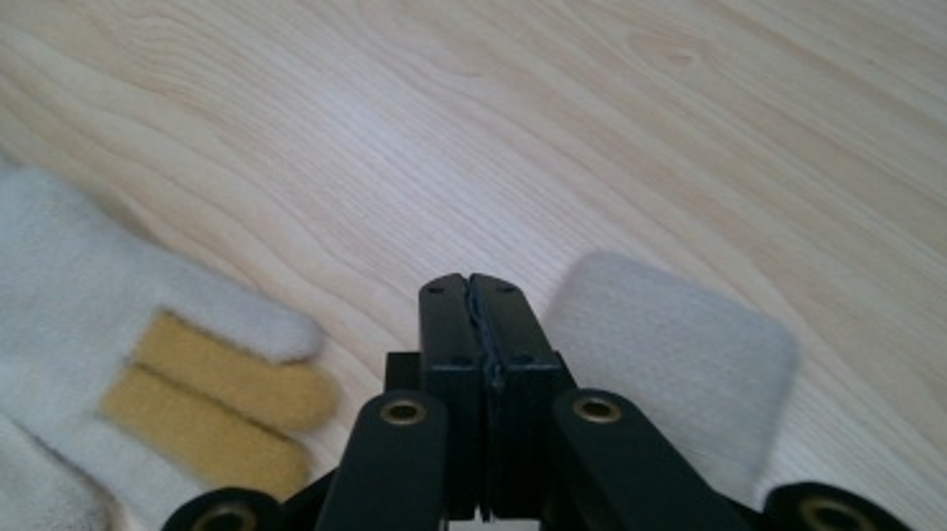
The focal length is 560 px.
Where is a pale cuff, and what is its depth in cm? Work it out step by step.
Pixel: (675, 351)
Edges: (551, 307), (779, 421)
Size in the image = sqrt((779 - 551)^2 + (421 - 307)^2) = 255 px
True size: about 7.9 cm
Distance = focal length * true size / size in the image = 560 * 7.9 / 255 = 17.3 cm
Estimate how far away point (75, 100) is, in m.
0.235
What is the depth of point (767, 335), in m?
0.185
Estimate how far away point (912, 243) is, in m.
0.197
